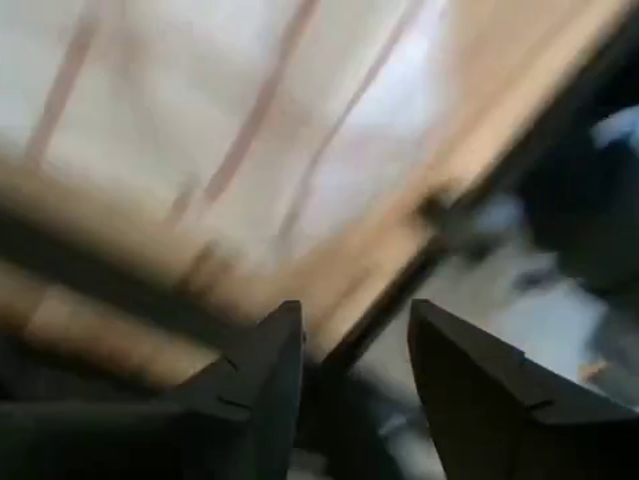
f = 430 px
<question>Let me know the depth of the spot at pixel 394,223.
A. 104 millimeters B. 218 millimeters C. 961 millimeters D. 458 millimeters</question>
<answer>B.</answer>
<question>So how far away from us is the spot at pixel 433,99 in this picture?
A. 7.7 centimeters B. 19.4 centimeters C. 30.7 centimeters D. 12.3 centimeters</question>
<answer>B.</answer>
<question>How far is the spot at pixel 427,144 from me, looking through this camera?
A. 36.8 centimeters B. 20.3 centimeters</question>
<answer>B.</answer>
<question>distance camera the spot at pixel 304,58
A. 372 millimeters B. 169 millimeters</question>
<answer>B.</answer>
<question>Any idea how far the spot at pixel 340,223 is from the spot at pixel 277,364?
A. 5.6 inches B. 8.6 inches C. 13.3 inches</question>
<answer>A.</answer>
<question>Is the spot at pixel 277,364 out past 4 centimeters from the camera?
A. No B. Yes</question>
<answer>B.</answer>
